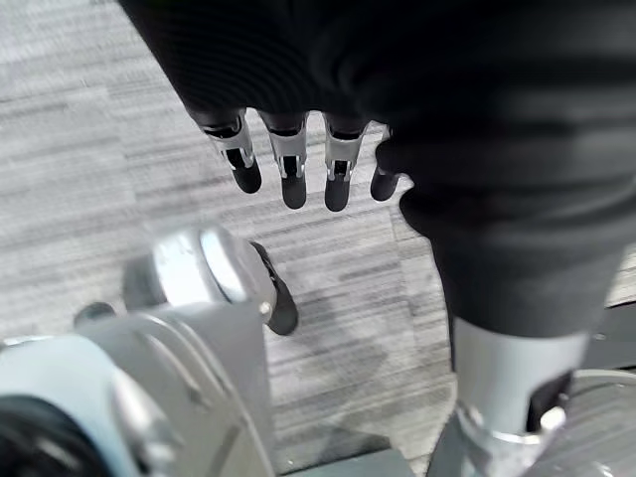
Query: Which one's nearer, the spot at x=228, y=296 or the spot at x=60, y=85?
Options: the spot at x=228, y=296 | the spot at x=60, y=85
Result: the spot at x=228, y=296
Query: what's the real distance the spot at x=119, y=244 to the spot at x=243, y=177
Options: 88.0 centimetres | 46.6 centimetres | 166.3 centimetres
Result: 46.6 centimetres
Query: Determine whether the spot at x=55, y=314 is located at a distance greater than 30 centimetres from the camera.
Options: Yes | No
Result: Yes
